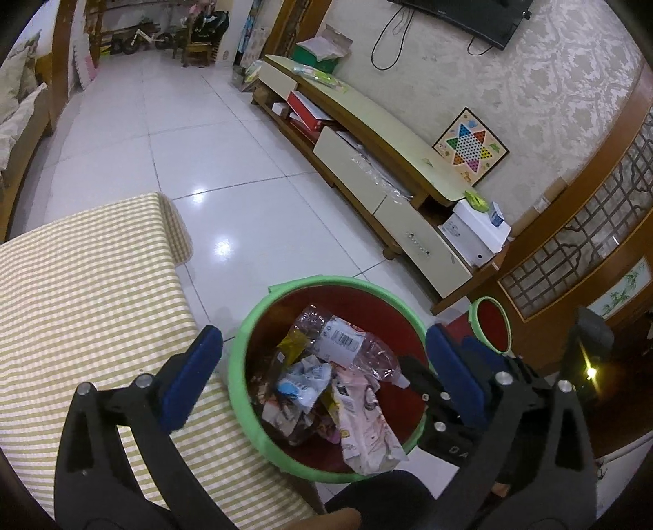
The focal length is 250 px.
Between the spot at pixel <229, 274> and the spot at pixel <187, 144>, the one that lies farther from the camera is the spot at pixel <187, 144>.
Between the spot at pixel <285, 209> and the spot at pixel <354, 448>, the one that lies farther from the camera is the spot at pixel <285, 209>.
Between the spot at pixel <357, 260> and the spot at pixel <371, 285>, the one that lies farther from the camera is the spot at pixel <357, 260>.
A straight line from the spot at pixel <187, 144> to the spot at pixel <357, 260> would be 40.4 in long.
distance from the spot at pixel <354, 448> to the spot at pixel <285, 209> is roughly 37.4 in
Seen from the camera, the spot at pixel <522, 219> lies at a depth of 35.2 in.
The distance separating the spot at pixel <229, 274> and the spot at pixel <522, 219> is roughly 49.3 in.
